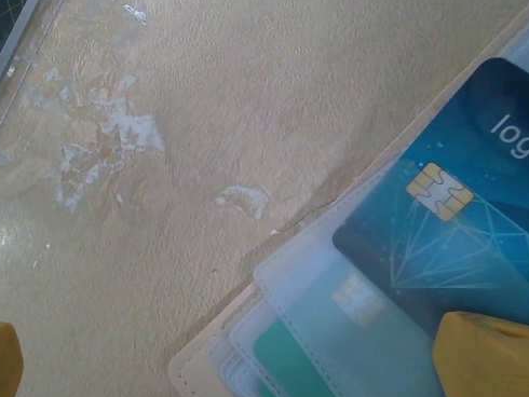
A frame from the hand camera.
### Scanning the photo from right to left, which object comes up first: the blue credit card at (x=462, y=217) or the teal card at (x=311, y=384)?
The blue credit card.

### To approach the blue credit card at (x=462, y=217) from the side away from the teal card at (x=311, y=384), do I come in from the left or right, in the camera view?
Right.

